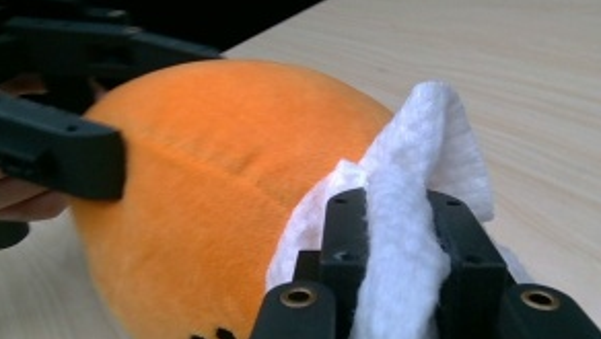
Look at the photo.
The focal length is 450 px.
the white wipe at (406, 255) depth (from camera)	2.9 inches.
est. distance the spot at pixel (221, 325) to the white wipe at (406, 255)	2.2 inches.
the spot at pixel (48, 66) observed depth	7.6 inches.
